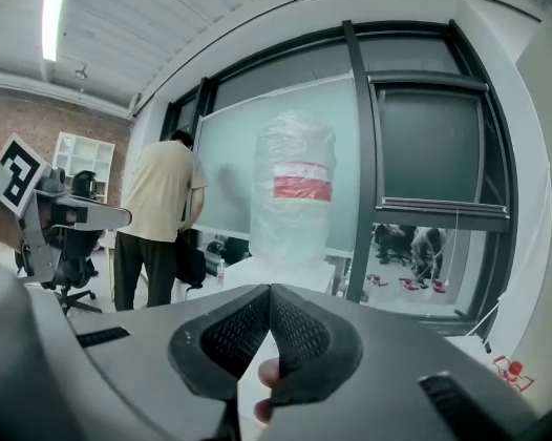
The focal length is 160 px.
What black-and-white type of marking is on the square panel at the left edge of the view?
Fiducial
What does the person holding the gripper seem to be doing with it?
Holding its jaws closed
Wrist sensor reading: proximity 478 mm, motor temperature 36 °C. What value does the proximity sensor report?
The proximity sensor reports 478 mm.
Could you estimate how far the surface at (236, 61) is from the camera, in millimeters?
approximately 1245 mm
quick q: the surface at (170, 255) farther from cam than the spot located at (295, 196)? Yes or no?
yes
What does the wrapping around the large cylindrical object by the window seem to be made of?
It seems to be made of clear plastic.
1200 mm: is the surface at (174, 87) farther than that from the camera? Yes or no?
yes
